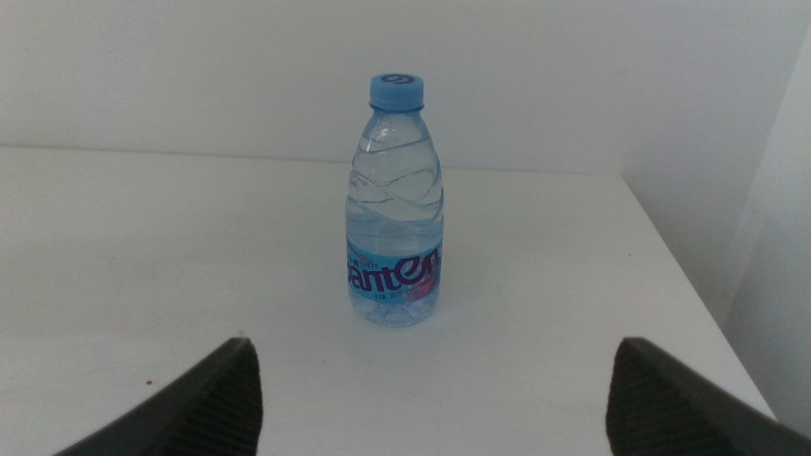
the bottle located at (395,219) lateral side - left
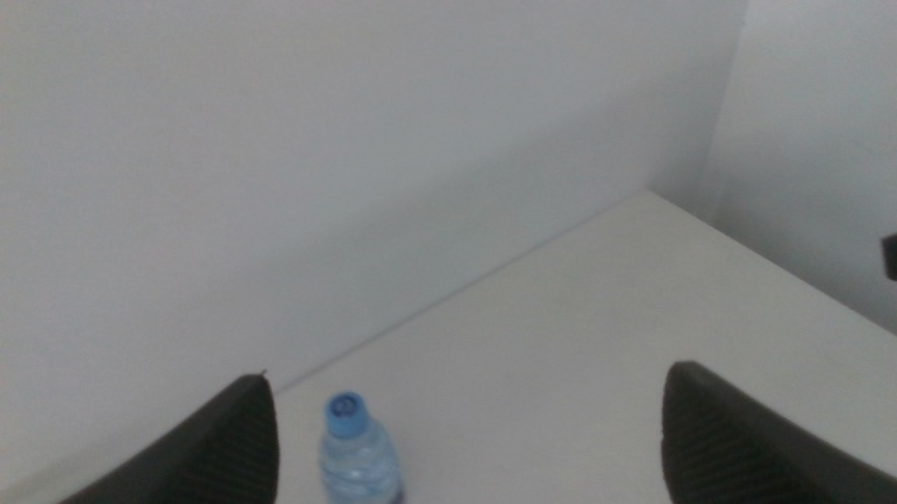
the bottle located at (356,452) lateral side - left
